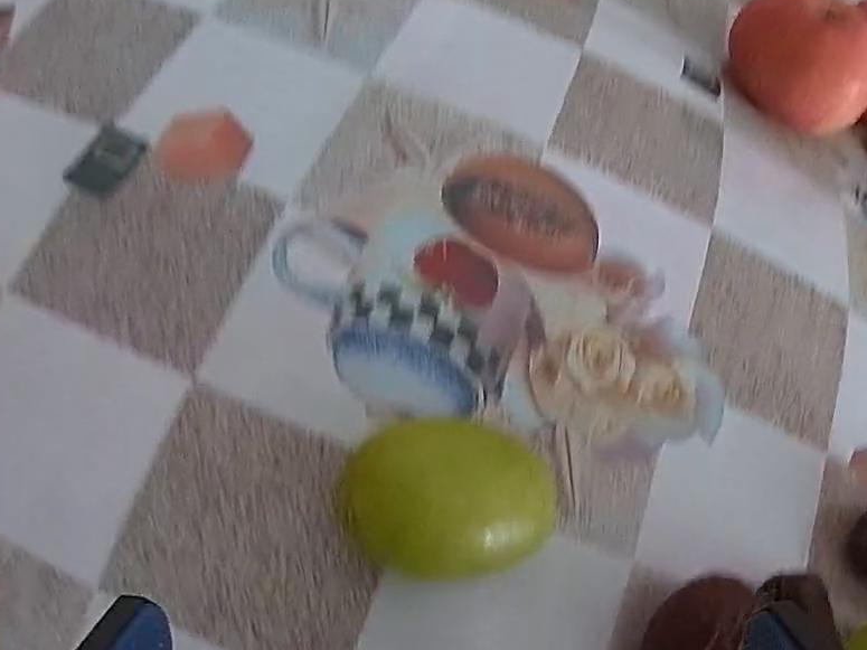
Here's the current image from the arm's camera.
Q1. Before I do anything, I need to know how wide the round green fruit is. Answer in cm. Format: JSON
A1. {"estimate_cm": 5.2}

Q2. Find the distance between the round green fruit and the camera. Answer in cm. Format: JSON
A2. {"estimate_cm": 14.8}

